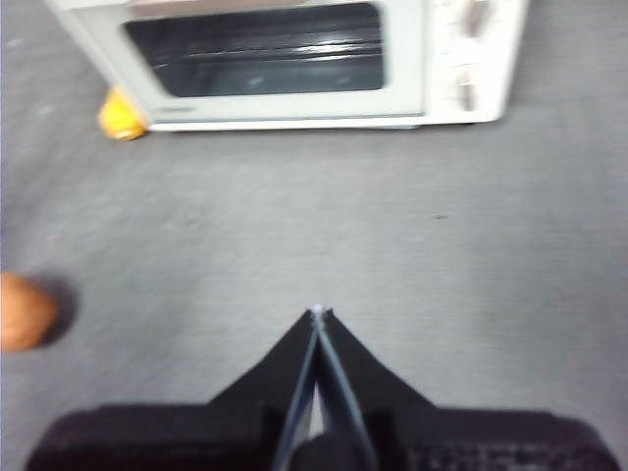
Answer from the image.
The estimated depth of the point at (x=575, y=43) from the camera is 48.1 centimeters.
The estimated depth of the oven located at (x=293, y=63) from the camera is 38.7 centimeters.
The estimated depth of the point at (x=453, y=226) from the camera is 40.1 centimeters.
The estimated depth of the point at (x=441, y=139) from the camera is 44.9 centimeters.
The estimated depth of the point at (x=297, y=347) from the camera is 10.2 centimeters.
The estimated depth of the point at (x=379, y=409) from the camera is 7.3 centimeters.
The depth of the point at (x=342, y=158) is 45.8 centimeters.
